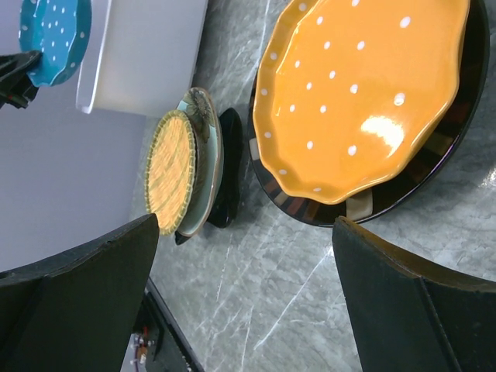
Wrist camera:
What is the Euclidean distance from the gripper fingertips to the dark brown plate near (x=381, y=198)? Approx. 4.4 inches.
